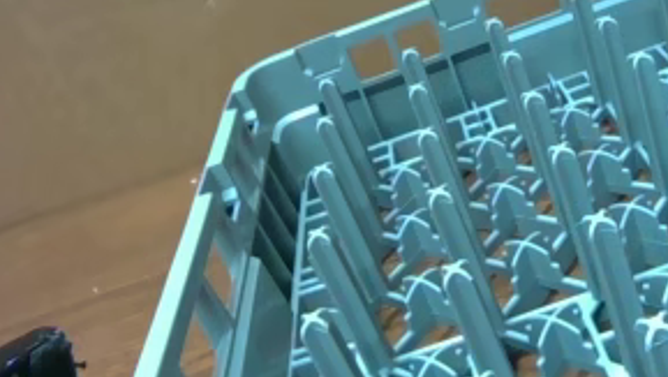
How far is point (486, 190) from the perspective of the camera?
0.452m

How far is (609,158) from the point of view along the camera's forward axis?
1.325 ft

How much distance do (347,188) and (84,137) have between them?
0.310 meters

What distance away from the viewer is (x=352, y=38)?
485 millimetres

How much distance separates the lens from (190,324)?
12.86 inches

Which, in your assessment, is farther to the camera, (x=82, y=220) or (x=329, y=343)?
(x=82, y=220)

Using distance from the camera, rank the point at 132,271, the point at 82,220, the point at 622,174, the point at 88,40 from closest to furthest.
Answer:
the point at 622,174, the point at 132,271, the point at 88,40, the point at 82,220

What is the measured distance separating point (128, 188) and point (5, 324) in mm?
158

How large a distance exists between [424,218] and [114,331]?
0.724 ft

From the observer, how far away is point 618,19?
45.1 cm

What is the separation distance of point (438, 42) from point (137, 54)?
0.885ft

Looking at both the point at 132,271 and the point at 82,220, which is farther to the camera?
the point at 82,220

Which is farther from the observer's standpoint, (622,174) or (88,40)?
(88,40)

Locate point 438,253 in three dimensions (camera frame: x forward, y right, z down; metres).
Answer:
(0.410, 0.058, 0.034)

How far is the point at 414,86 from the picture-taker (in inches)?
17.37

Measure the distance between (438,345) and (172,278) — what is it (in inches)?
4.66

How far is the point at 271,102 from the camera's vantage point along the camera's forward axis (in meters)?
0.502

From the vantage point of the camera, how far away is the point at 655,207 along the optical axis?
0.376m

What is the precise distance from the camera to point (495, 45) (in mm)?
460

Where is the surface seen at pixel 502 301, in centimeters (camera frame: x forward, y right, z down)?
(37.8, 8.6, 5.6)

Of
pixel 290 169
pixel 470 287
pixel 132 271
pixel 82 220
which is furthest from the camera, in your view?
pixel 82 220

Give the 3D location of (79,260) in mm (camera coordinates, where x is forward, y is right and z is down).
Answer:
(617, -192, 52)

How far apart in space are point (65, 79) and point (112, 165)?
0.085m
